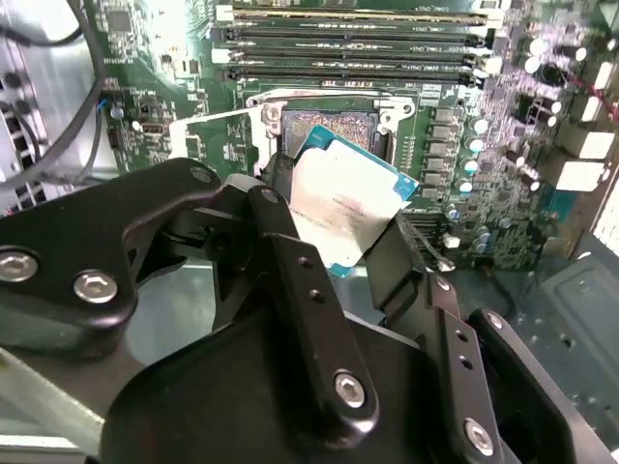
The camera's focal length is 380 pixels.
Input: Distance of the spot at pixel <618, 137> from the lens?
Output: Roughly 21.2 cm.
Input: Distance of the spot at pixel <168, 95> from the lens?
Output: Roughly 23.6 cm.
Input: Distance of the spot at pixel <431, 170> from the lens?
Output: Roughly 25.4 cm.
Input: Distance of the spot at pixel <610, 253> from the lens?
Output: Roughly 21.6 cm.
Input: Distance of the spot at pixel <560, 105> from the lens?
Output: Roughly 22.0 cm.
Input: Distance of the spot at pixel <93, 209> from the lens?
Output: Roughly 7.8 cm.
